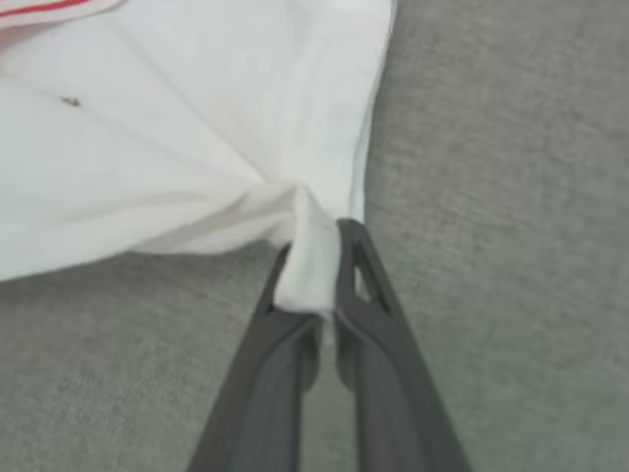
what is distance of the point at x=576, y=174 to the camera
Answer:
Approx. 14.1 cm.
Distance, the point at x=509, y=341 to the point at x=495, y=75?
Answer:
Approx. 7.4 cm.
I want to know how far the point at x=495, y=75 is from the camera.
Answer:
Approx. 14.5 cm.
How far apart, point to point, are the point at x=13, y=12 and the point at x=559, y=390?
Answer:
Approx. 17.3 cm.
What's the depth to the point at x=509, y=341?
Answer:
Approx. 13.4 cm.
7 cm: is the point at x=13, y=12 farther than that from the camera? (yes/no)
Answer:
Yes.
Say whether the point at x=559, y=390 is located less than 5 cm from the camera that shot this. (yes/no)
Answer:
No.
Can you tell how far the point at x=33, y=120 is from the camera?
Answer:
Approx. 12.0 cm.
